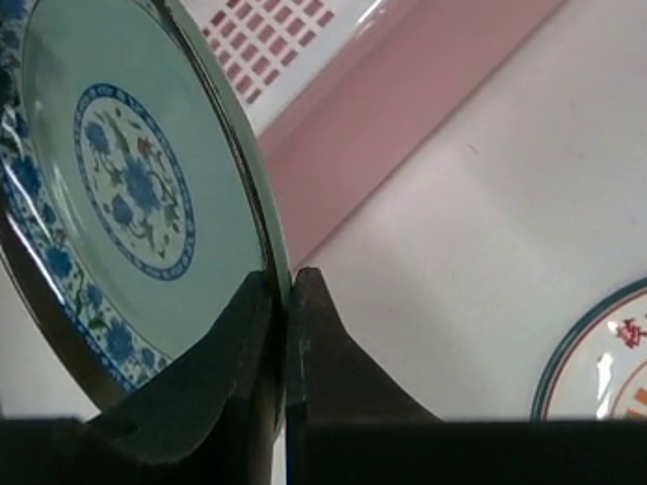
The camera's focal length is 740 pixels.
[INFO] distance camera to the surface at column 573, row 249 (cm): 41.0
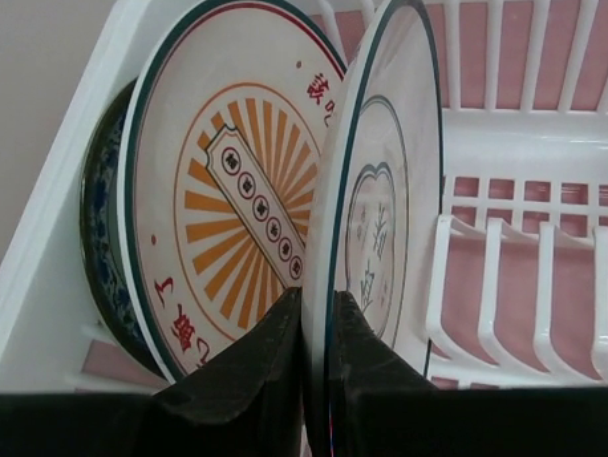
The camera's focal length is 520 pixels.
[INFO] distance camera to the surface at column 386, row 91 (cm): 19.8
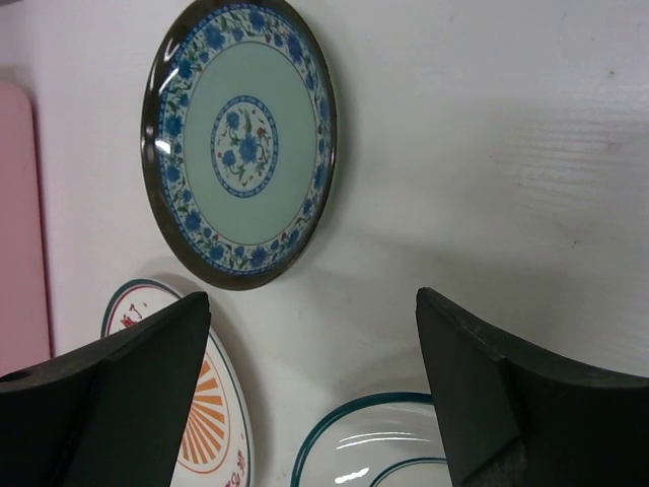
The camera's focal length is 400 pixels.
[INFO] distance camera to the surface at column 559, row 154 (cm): 13.3
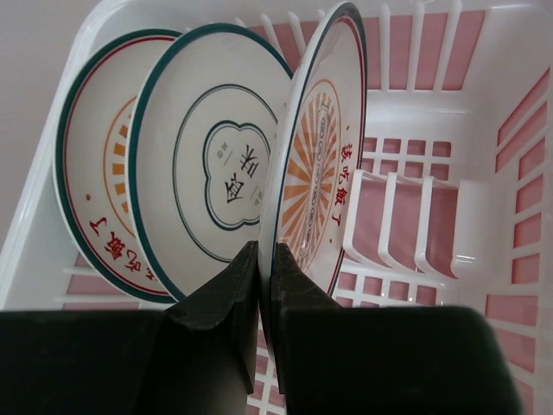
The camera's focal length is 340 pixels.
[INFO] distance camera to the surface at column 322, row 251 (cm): 22.8
